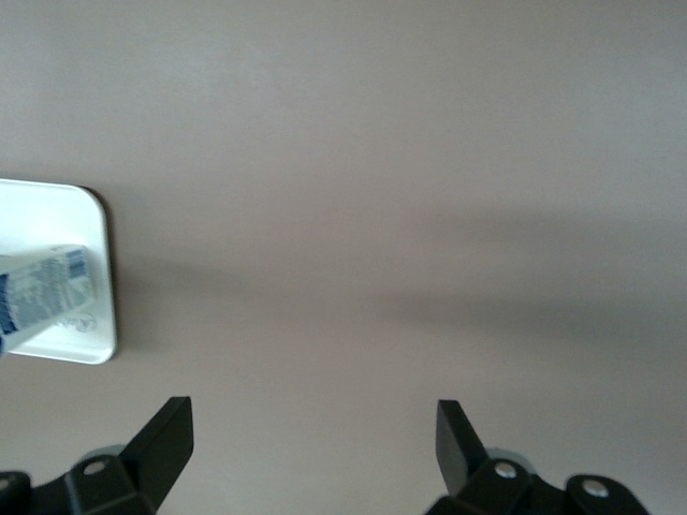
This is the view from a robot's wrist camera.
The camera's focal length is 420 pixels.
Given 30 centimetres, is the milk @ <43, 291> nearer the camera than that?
no
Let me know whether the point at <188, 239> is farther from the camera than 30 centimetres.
yes
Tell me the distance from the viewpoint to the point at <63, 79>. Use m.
0.428 metres
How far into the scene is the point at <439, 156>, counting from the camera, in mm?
402 millimetres
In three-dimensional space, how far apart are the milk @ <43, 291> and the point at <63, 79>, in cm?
22.3 centimetres
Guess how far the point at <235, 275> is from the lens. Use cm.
46.4 centimetres
